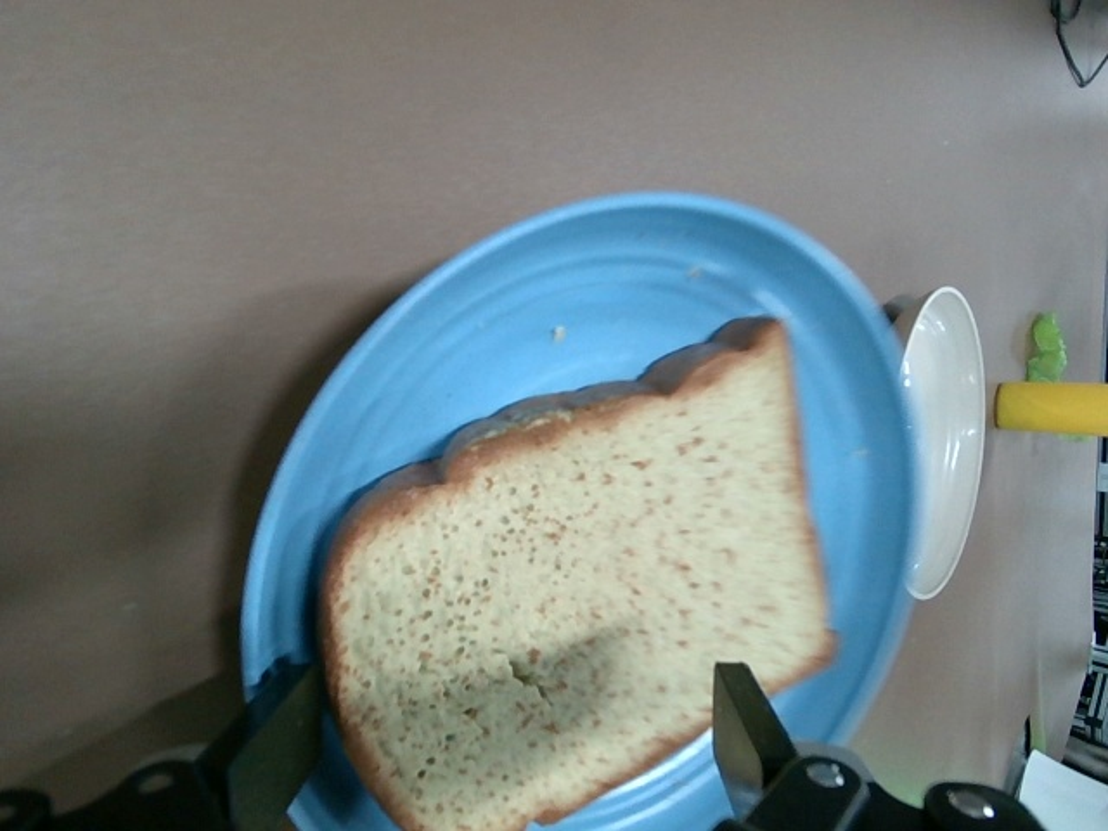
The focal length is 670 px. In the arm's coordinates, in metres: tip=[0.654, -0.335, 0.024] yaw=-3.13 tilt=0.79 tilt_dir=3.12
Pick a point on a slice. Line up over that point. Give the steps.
Slice: at (541, 589)
Where the gripper would land: (507, 671)
Gap right in the picture ≈ 0.009 m
Gap up in the picture ≈ 0.020 m
Picture right, in the arm's axes = (cos(yaw), sin(yaw)) = (cos(-3.13), sin(-3.13)) = (-1.000, -0.012)
Picture up, in the arm's axes = (-sin(yaw), cos(yaw)) = (0.012, -1.000)
Move = gap right × picture right + gap up × picture up = 0.009 × (-1.000, -0.012) + 0.020 × (0.012, -1.000) = (-0.009, -0.020) m
Target = tip + move = (0.654, -0.335) + (-0.009, -0.020) = (0.645, -0.355) m
Length of the move = √((-0.009)² + (-0.020)²) = 0.022 m
Lined up before moving (within 0.02 m)? 0.022 ≥ 0.02, so no
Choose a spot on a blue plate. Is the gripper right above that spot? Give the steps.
Blue plate: at (566, 302)
Where the gripper would land: (507, 671)
Gap right in the picture ≈ 0.034 m
Gap up in the picture ≈ 0.093 m
Picture right, in the arm's axes = (cos(yaw), sin(yaw)) = (cos(-3.13), sin(-3.13)) = (-1.000, -0.012)
Picture up, in the arm's axes = (-sin(yaw), cos(yaw)) = (0.012, -1.000)
Move = gap right × picture right + gap up × picture up = 0.034 × (-1.000, -0.012) + 0.093 × (0.012, -1.000) = (-0.033, -0.093) m
Target = tip + move = (0.654, -0.335) + (-0.033, -0.093) = (0.621, -0.428) m
Length of the move = √((-0.033)² + (-0.093)²) = 0.099 m
Lined up (within 0.02 m)? 0.099 ≥ 0.02, so no
